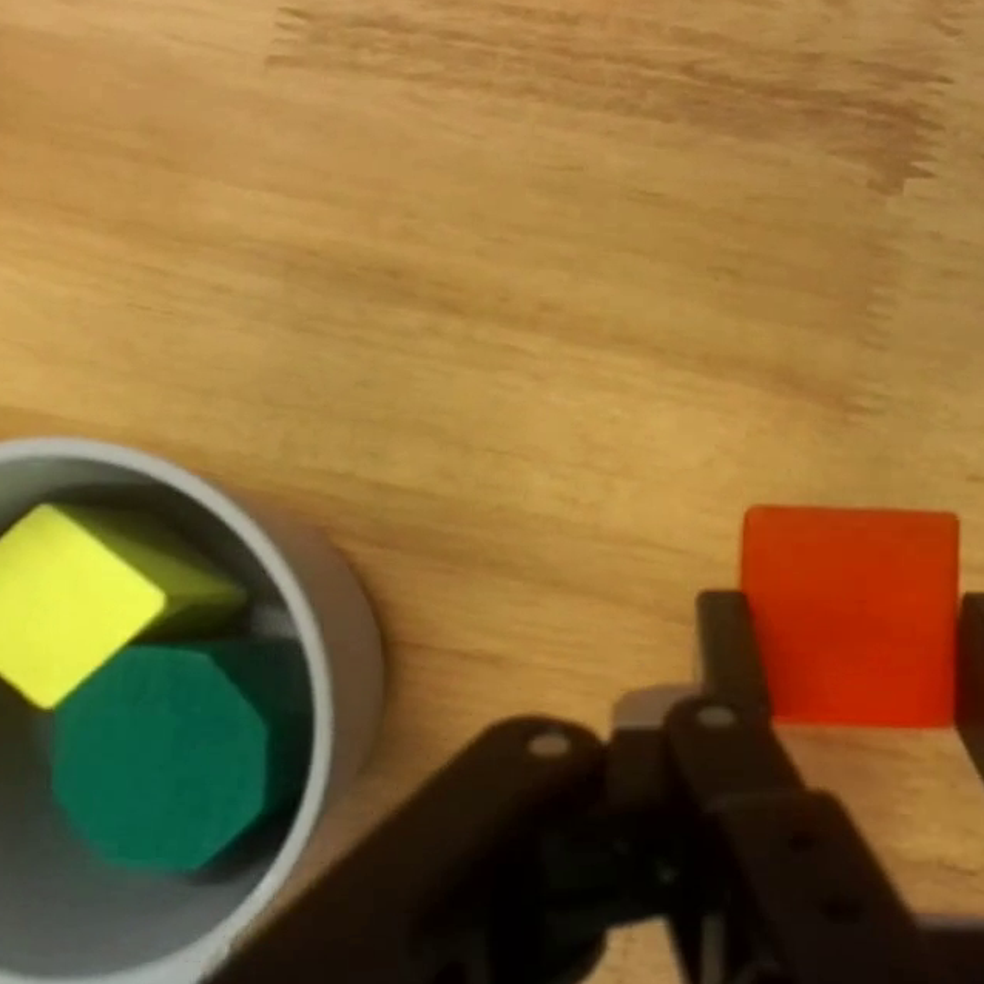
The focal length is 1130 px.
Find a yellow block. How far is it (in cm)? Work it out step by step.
Location: (51, 606)
Endpoints: (1, 679), (164, 532)
Apparent size = sqrt((164 - 1)**2 + (679 - 532)**2) = 219 px
Real size ~ 3.7 cm
Distance = focal length * real size / apparent size = 1130 * 3.7 / 219 = 19.1 cm
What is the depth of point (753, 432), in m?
0.228
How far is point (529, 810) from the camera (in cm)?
10.8
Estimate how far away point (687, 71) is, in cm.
22.7
